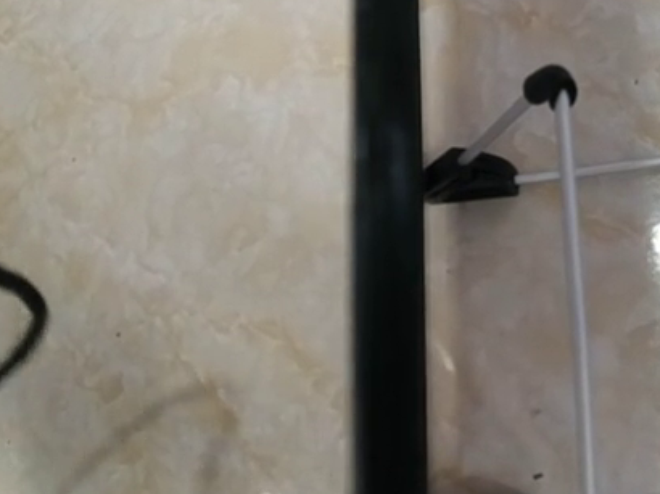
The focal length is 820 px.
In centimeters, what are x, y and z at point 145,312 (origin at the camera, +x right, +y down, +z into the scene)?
(-10.0, 3.6, 44.4)

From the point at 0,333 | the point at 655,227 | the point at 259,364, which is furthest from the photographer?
the point at 0,333

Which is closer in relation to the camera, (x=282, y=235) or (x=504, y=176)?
(x=504, y=176)

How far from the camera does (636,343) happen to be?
0.337 metres

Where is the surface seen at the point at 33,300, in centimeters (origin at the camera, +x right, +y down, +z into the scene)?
(-17.8, 3.2, 48.0)

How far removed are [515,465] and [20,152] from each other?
0.356m

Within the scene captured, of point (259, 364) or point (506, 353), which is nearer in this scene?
point (506, 353)

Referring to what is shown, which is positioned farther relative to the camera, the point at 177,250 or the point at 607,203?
the point at 177,250

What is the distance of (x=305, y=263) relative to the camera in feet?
1.341

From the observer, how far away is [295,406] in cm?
39.7

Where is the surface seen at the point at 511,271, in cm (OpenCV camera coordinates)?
(8.2, 1.1, 36.5)

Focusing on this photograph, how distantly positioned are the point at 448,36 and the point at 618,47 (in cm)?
8.5

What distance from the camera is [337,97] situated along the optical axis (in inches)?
16.44

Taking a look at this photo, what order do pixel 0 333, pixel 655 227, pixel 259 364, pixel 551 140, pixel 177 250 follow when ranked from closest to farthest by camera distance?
pixel 655 227 → pixel 551 140 → pixel 259 364 → pixel 177 250 → pixel 0 333

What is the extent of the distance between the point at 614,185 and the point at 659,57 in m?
0.064

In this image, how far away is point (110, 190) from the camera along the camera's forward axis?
469 mm

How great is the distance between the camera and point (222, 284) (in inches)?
16.78

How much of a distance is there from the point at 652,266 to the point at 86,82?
0.347m

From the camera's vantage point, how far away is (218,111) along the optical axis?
0.447 metres

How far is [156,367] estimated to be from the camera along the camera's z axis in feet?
1.425

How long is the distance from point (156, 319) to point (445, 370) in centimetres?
16.2

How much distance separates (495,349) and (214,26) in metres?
0.242

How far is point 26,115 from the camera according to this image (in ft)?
1.675
